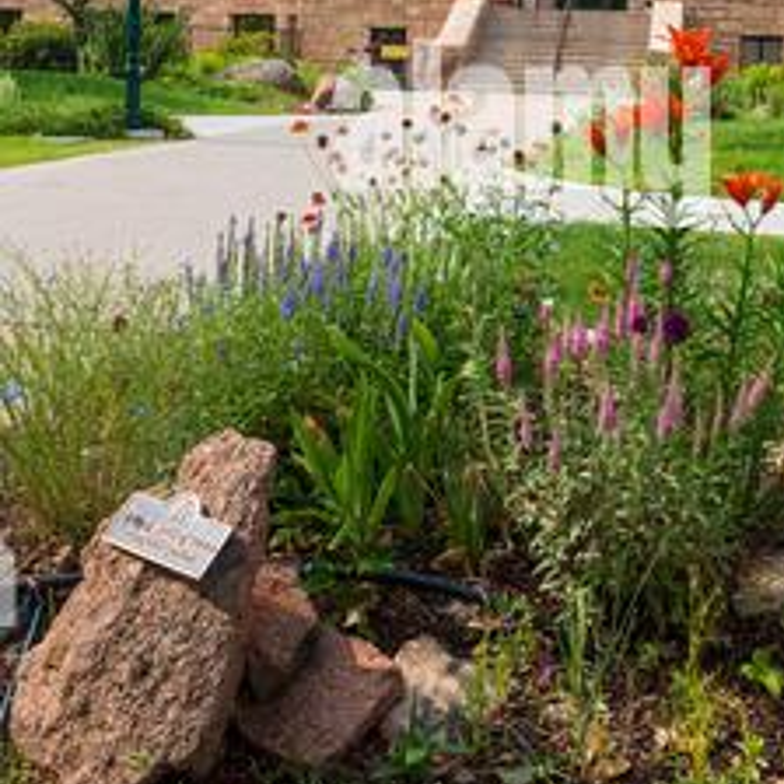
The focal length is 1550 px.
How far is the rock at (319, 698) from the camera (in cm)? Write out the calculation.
Edges: (264, 753), (377, 649)
Actual span: about 28.0 cm
Span in pixels = sqrt((377 - 264)^2 + (753 - 649)^2) = 154 px
Depth = focal length * actual span / span in pixels = 1550 * 28.0 / 154 = 281.8 cm
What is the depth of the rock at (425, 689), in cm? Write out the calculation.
Edges: (428, 636), (429, 737)
Actual span: about 19.1 cm
Span in pixels = sqrt((429 - 428)^2 + (737 - 636)^2) = 101 px
Depth = focal length * actual span / span in pixels = 1550 * 19.1 / 101 = 293.1 cm
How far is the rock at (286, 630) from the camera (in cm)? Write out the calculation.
Edges: (272, 560), (260, 700)
Actual span: about 26.3 cm
Span in pixels = sqrt((272 - 260)^2 + (700 - 560)^2) = 141 px
Depth = focal length * actual span / span in pixels = 1550 * 26.3 / 141 = 289.1 cm
